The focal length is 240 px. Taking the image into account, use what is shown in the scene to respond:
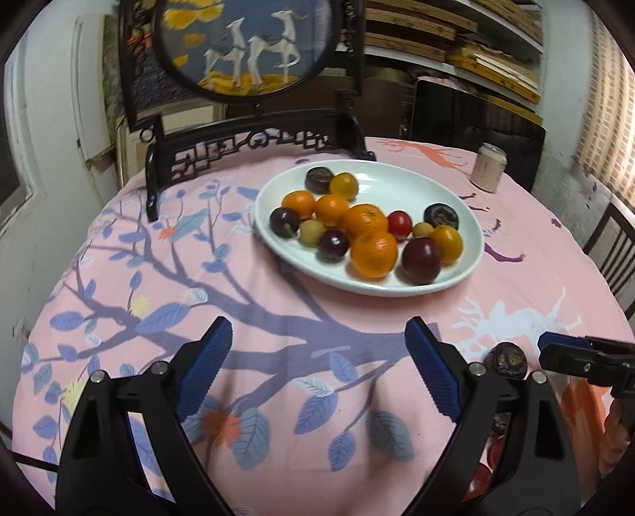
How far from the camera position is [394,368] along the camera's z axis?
0.510ft

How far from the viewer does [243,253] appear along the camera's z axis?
0.24 metres

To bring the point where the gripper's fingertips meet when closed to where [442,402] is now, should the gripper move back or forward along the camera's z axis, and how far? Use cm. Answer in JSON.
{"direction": "back", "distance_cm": 6.3}

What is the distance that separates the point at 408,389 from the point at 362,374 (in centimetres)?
3.6

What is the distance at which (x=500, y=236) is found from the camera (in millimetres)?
279

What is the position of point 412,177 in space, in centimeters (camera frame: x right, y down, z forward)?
(14.0, -11.0, 32.9)

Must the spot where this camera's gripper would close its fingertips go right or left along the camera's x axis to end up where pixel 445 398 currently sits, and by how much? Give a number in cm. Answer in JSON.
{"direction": "right", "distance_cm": 4.6}

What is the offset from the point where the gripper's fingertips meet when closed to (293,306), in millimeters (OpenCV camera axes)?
(-19, 10, 63)

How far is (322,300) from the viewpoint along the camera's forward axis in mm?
199

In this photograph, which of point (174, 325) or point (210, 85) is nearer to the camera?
point (174, 325)

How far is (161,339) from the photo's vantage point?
159 millimetres

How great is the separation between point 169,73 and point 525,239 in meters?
0.58

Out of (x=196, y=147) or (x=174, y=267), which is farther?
(x=196, y=147)

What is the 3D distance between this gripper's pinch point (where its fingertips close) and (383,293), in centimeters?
6.2

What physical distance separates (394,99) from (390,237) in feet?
3.48

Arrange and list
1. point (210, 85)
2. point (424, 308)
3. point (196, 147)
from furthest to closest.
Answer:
point (196, 147), point (210, 85), point (424, 308)

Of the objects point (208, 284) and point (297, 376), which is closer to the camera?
point (297, 376)

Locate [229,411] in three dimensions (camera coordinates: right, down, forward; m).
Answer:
(-0.057, 0.103, 0.126)

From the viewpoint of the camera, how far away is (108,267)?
0.21 m

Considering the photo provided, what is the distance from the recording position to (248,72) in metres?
0.28

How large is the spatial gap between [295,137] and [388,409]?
0.41 m

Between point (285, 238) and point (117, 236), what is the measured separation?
0.24m

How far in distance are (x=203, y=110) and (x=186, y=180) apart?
0.81 m

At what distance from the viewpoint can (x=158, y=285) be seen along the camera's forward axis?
0.20 metres

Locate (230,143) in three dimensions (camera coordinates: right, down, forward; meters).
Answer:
(-0.140, -0.175, 0.350)

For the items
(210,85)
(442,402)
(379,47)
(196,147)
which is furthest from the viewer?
(379,47)

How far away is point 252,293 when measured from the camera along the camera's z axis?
20.1 cm
